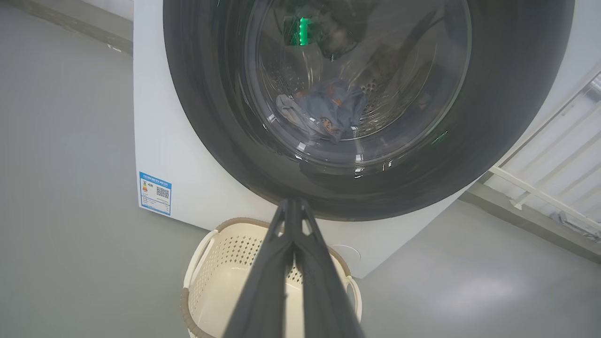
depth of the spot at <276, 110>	42 cm
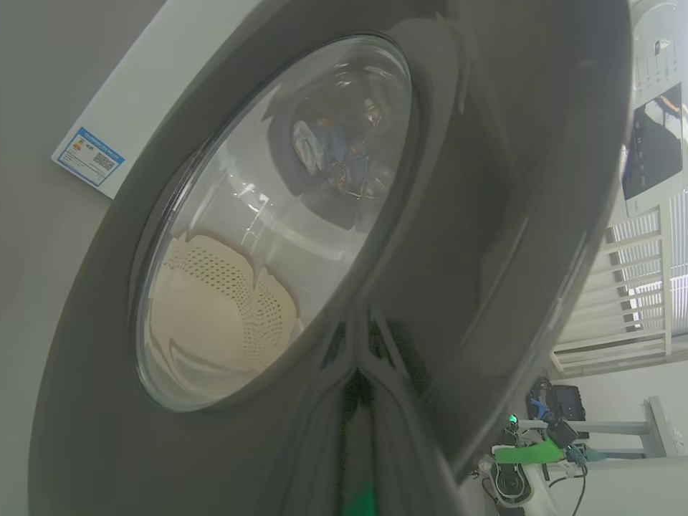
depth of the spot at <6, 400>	46 cm
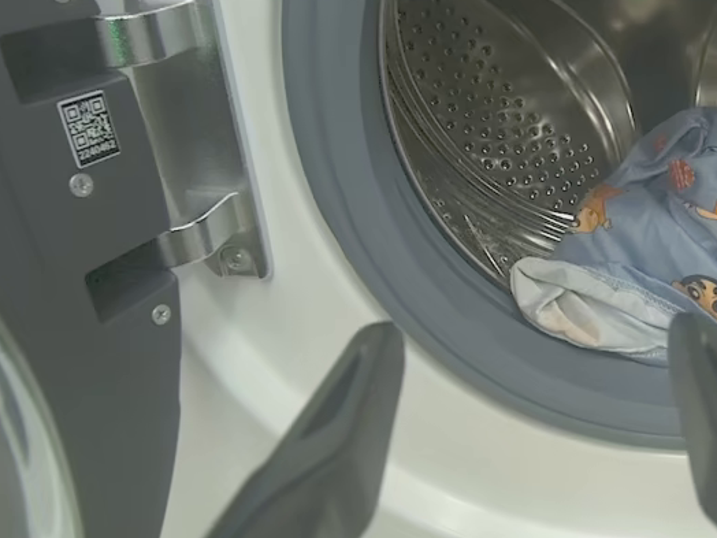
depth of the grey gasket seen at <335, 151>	27 cm
